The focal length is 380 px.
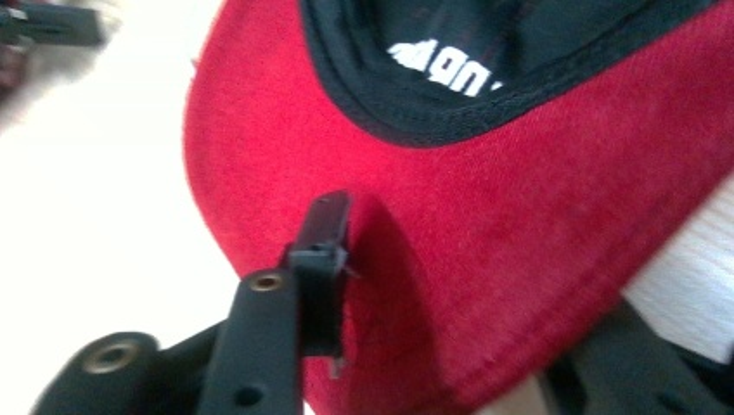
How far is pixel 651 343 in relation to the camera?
59mm

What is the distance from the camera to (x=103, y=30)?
0.936 feet

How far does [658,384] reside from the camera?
52 millimetres

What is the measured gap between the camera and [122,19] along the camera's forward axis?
0.30m

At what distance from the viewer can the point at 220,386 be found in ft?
0.17

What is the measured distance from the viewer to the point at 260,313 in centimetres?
6.6

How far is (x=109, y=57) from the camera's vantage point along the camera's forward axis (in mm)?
290

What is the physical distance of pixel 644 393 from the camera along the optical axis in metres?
0.05

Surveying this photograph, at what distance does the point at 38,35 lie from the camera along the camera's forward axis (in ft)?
0.83
